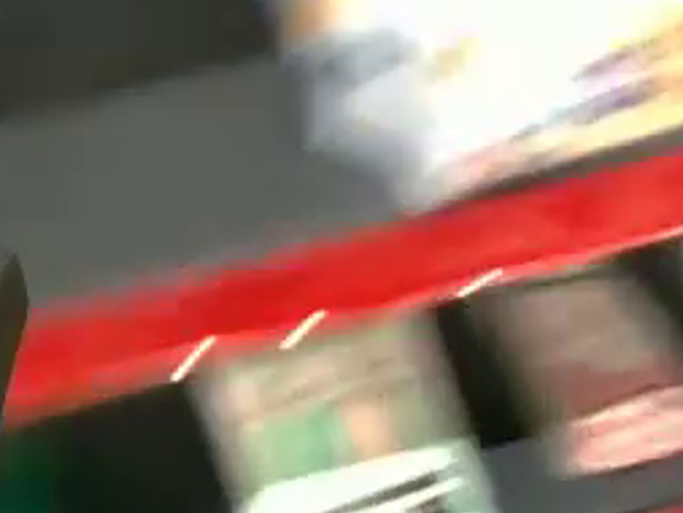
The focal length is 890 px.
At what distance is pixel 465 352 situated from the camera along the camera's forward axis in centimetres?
80.7

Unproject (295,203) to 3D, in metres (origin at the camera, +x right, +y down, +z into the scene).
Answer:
(-0.021, -0.023, 0.401)

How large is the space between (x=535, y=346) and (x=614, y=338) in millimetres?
65

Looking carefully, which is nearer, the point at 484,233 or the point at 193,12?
the point at 484,233

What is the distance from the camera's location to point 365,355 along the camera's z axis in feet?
2.267

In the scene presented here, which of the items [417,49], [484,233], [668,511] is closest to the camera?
[417,49]

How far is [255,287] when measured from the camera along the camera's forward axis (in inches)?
15.28

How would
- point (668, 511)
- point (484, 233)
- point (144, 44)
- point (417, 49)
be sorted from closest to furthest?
point (417, 49)
point (484, 233)
point (144, 44)
point (668, 511)

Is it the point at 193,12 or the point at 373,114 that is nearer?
the point at 373,114

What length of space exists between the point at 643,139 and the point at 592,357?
390mm

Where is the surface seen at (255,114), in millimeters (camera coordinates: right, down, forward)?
(-43, -69, 447)

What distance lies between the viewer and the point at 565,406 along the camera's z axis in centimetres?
73.3

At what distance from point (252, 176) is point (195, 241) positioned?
45 mm

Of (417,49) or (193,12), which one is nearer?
(417,49)

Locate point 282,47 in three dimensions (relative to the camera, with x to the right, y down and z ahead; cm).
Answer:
(-3.2, -10.9, 48.2)

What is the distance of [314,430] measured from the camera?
67.5 cm

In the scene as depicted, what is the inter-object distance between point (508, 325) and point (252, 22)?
15.67 inches

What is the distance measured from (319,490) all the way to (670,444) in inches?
11.19

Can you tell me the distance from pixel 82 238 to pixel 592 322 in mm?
501

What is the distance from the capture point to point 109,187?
422 mm

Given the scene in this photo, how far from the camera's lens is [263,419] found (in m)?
0.674

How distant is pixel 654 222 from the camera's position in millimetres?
408

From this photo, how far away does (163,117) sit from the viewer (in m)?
0.453
